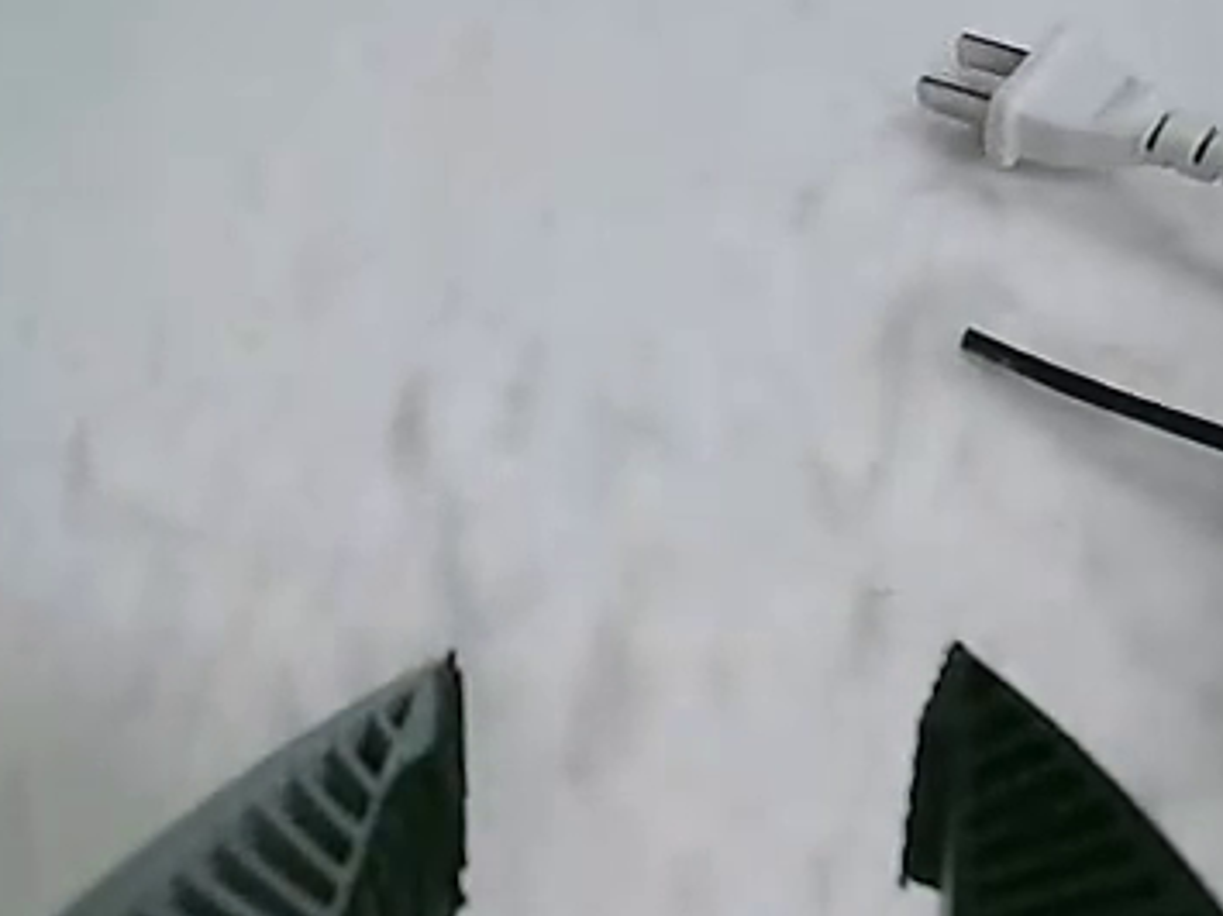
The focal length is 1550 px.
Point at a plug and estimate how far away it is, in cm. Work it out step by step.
Location: (1055, 105)
Opposite edges: (1080, 165), (1089, 41)
Size in the image = √((1089 − 1080)² + (165 − 41)²) = 124 px
Actual size ≈ 1.9 cm
Depth = focal length × actual size ÷ size in the image = 1550 × 1.9 ÷ 124 = 23.8 cm
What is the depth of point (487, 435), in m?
0.234
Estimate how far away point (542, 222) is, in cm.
25.4
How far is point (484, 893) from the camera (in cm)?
19.8
